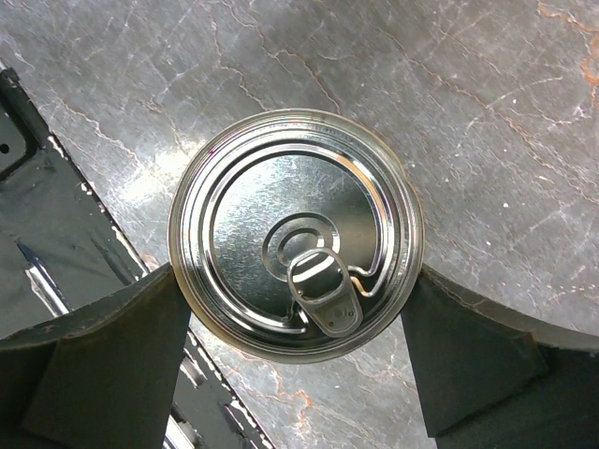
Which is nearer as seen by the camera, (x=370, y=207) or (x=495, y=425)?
(x=495, y=425)

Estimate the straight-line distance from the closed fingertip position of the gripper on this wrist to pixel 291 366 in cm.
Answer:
12.8

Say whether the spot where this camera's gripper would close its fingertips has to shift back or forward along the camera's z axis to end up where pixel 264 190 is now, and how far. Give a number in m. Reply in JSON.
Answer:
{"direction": "back", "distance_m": 0.022}

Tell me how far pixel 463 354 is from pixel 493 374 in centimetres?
1.3

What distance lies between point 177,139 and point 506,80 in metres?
0.20

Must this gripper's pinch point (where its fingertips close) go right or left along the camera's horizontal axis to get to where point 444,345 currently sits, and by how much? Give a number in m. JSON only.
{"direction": "right", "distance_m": 0.042}

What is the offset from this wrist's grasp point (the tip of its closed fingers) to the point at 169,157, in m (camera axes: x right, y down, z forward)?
(-0.081, -0.060, 0.082)

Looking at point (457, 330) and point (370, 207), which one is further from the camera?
point (370, 207)

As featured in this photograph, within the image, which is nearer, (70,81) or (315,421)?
(70,81)

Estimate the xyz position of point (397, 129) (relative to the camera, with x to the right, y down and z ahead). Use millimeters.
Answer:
(60, -59, 224)

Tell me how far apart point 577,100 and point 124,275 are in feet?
1.00

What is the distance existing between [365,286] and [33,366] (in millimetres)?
95

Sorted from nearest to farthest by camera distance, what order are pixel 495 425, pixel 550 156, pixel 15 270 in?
pixel 495 425
pixel 550 156
pixel 15 270

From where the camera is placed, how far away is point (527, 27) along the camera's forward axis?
0.21m

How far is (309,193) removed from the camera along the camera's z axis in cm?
12.8

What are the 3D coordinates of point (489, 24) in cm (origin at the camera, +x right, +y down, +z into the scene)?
(11.2, -11.8, 21.3)

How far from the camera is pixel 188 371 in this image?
25.4 centimetres

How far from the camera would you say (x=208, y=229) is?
0.418 feet

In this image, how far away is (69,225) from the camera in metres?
0.24

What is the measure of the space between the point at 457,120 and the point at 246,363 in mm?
209

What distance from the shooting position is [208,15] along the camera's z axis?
218mm

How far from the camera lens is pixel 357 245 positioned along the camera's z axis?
0.13 m

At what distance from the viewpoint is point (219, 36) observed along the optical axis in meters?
0.22

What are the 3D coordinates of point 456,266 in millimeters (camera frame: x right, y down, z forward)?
(101, 26, 235)

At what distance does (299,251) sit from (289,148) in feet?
0.12

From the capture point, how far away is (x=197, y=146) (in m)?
0.23

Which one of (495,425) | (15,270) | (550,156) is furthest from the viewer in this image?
(15,270)
